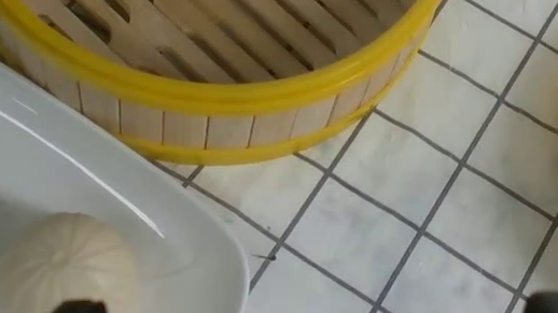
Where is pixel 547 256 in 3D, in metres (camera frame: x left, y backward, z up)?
(-0.116, -0.426, -0.043)

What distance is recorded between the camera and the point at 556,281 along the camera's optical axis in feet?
1.39

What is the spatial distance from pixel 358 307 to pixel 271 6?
13.6 cm

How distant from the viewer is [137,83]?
37.2 centimetres

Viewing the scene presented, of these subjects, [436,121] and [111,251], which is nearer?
[111,251]

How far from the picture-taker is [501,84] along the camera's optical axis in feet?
1.50

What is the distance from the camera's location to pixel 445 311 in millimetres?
412

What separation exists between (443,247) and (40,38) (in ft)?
0.62

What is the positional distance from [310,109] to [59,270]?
0.382 ft

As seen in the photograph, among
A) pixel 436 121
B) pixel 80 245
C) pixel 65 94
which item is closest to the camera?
pixel 80 245

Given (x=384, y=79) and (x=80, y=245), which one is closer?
(x=80, y=245)

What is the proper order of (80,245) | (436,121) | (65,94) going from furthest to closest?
(436,121) > (65,94) > (80,245)

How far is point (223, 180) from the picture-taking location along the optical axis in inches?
16.72

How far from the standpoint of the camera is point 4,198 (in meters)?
0.41

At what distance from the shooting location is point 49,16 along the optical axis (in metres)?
0.42

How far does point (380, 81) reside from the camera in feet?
1.38

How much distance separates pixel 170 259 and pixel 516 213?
15.4 centimetres

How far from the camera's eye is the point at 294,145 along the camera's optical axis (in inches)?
16.76

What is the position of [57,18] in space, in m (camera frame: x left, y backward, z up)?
(0.096, -0.420, 0.060)

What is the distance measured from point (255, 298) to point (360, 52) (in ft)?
0.36

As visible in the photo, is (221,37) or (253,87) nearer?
(253,87)

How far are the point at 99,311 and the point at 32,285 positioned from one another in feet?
0.84

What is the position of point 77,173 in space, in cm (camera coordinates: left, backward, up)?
(8.5, -40.9, -0.7)
